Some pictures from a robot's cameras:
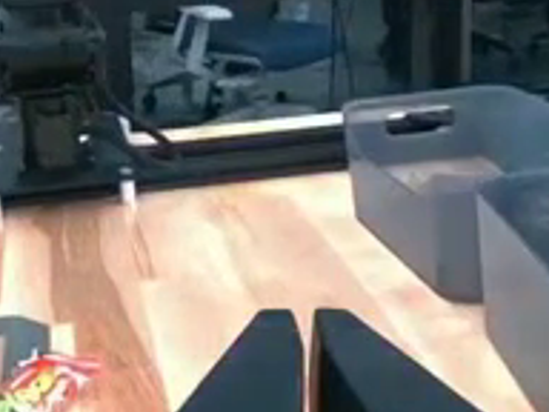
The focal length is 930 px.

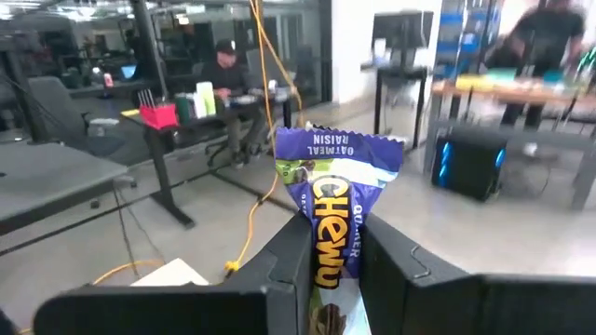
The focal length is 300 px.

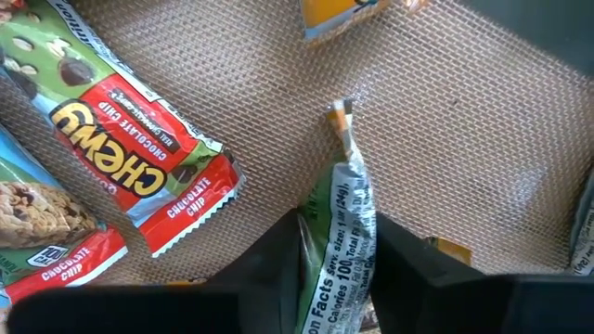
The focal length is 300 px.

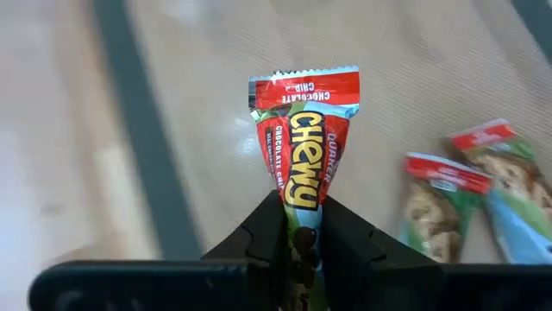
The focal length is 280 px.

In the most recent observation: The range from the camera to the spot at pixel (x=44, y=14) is 19 cm.
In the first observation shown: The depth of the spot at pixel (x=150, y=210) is 73 cm.
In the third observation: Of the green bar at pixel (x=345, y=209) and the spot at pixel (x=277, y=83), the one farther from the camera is the spot at pixel (x=277, y=83).
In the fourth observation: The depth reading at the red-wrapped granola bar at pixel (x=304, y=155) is 9 cm.
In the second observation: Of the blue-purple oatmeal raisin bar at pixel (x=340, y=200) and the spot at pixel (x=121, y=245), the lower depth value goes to the blue-purple oatmeal raisin bar at pixel (x=340, y=200).
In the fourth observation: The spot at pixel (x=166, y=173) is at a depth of 17 cm.
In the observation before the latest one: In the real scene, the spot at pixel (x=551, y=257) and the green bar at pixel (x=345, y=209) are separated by 11 cm, point to point.
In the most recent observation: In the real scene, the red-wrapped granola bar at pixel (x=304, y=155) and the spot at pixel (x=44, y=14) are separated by 23 cm, point to point.
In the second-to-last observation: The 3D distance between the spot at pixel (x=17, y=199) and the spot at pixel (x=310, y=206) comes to 10 cm.
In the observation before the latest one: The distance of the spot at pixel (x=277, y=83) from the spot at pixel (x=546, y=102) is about 10 cm.
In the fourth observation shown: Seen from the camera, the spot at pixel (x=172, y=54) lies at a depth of 19 cm.
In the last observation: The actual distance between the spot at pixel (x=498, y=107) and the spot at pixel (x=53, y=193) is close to 29 cm.
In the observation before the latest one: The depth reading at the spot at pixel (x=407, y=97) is 11 cm.
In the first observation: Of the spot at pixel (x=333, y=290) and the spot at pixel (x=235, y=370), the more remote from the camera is the spot at pixel (x=333, y=290).
